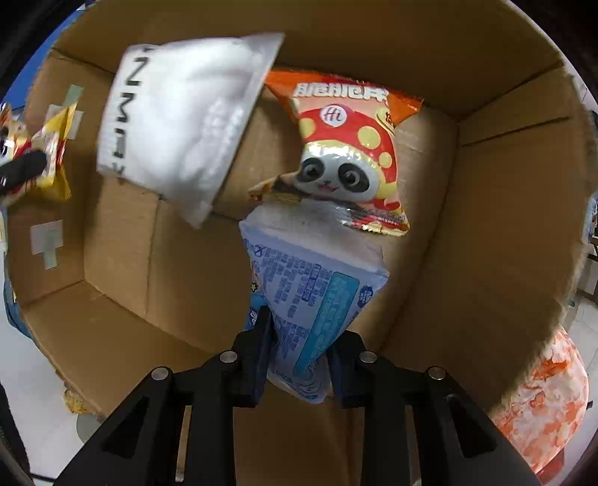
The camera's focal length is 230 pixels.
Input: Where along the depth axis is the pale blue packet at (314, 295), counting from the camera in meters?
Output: It's roughly 0.080 metres from the lens.
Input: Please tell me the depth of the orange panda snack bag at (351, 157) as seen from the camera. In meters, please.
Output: Roughly 0.085 metres from the viewpoint.
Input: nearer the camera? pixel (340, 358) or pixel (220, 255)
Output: pixel (340, 358)
